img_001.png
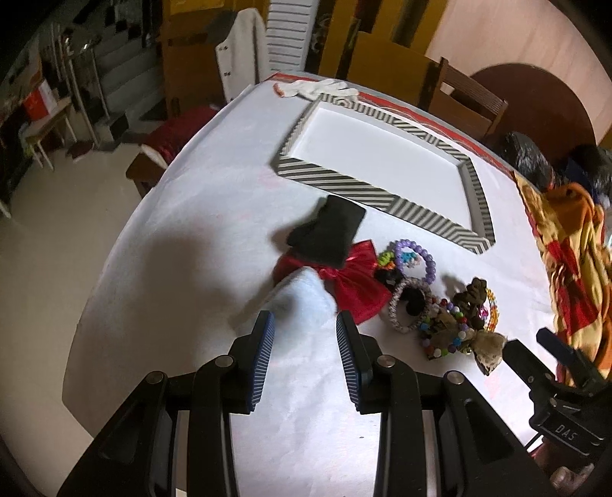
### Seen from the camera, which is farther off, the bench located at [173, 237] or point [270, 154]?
Of the two, the bench located at [173, 237] and point [270, 154], the farther is point [270, 154].

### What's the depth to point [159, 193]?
Point [159, 193] lies at roughly 25.3 centimetres from the camera.

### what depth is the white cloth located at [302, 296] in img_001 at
The white cloth located at [302, 296] in img_001 is at a depth of 18.2 centimetres.

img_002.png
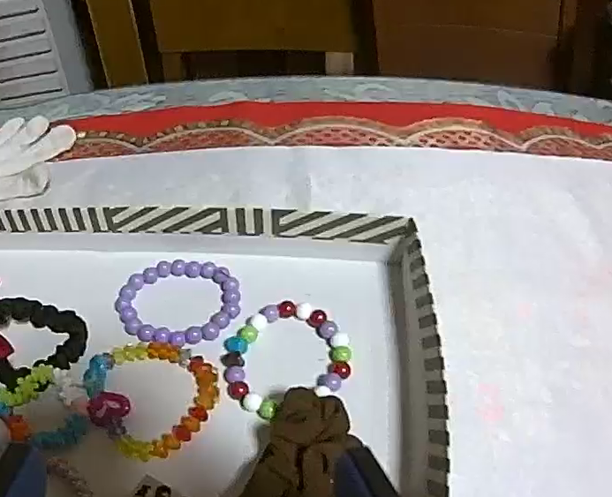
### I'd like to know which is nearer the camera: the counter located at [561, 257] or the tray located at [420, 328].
The nearer to the camera, of the counter located at [561, 257] and the tray located at [420, 328], is the tray.

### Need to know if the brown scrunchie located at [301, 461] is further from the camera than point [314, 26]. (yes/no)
no

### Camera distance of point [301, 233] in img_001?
The distance between the lens and point [301, 233] in img_001 is 20.2 centimetres.

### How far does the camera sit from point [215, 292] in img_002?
Point [215, 292] in img_002 is at a depth of 30.9 centimetres.

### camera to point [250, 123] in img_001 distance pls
Looking through the camera, point [250, 123] in img_001 is about 33.9 centimetres away.

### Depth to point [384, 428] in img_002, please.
Looking through the camera, point [384, 428] in img_002 is about 25.0 centimetres away.

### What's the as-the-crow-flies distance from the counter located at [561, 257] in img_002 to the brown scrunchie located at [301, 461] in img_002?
The counter located at [561, 257] in img_002 and the brown scrunchie located at [301, 461] in img_002 are 23.7 centimetres apart.

